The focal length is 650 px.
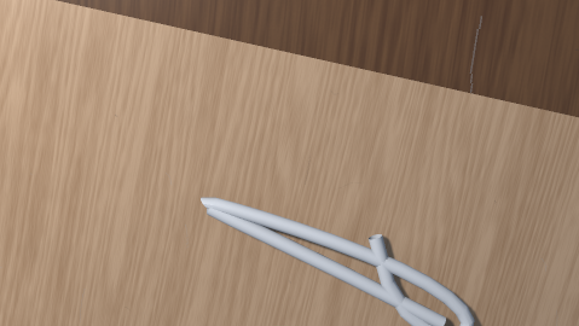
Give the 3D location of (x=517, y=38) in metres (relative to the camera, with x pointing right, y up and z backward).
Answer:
(0.092, 0.050, -0.257)

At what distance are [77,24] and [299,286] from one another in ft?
0.475

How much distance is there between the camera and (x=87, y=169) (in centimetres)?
28.2

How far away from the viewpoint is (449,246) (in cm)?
27.3

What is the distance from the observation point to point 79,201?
0.933 ft

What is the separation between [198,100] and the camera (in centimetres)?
27.2

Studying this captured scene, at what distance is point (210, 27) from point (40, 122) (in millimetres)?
84

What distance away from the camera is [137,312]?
0.954ft

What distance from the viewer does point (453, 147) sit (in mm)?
266

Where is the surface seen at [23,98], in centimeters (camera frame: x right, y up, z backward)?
(-11.3, 2.7, -27.9)

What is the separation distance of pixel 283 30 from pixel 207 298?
0.397ft

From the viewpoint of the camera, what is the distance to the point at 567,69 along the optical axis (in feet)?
0.843

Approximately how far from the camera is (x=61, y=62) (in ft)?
0.902

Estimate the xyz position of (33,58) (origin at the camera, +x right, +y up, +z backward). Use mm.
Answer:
(-108, 44, -276)

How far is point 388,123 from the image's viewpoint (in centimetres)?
26.6
